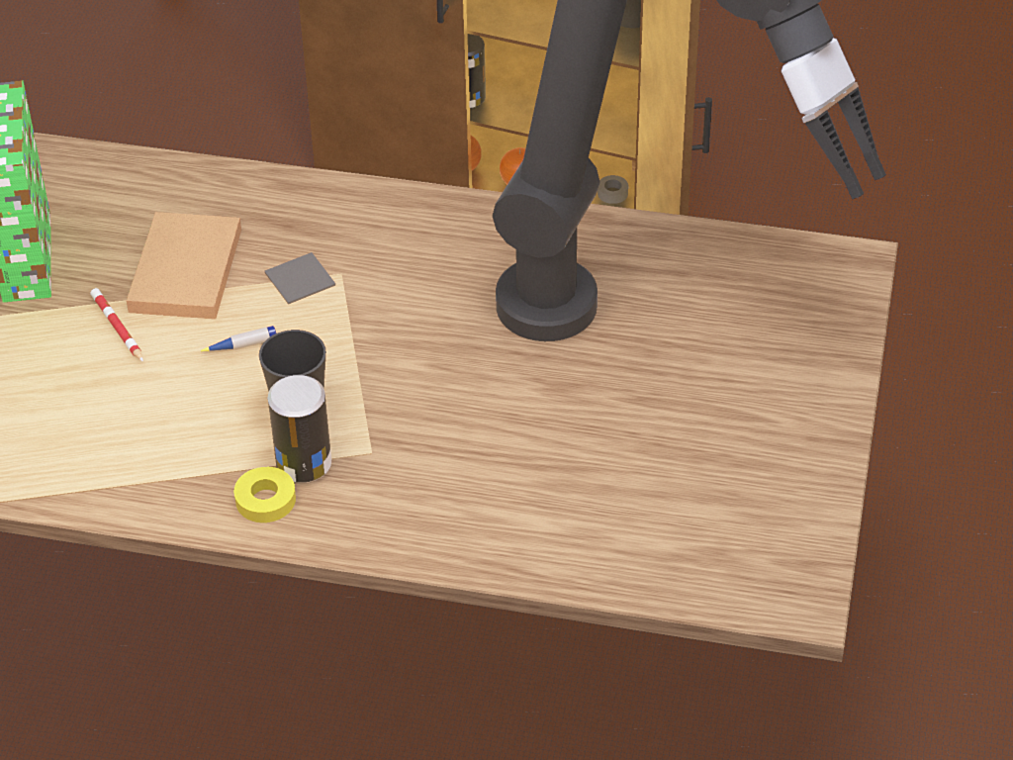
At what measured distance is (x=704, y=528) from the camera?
2689mm

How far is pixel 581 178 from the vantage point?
2763 millimetres

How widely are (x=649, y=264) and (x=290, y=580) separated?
0.913 m

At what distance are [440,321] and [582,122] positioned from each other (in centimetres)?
38.4

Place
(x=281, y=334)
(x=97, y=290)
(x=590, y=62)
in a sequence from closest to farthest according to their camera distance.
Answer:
(x=590, y=62)
(x=281, y=334)
(x=97, y=290)

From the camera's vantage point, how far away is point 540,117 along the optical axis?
2.684 meters

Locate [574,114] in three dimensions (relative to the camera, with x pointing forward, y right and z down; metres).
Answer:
(2.658, 0.077, -0.303)

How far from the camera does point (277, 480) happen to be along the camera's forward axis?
2725mm

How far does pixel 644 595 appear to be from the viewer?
2.623 meters

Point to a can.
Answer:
[300,427]

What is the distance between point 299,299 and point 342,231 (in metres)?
0.141

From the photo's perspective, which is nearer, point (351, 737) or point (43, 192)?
point (43, 192)

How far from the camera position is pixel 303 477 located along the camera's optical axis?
8.963 ft

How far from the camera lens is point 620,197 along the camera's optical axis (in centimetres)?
417.6

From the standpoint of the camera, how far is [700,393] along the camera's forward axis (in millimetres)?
2840

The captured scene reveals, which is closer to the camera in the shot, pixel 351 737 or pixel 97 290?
pixel 97 290

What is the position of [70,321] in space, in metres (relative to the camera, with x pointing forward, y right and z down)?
(2.939, -0.551, -0.074)

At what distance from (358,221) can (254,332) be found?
257 millimetres
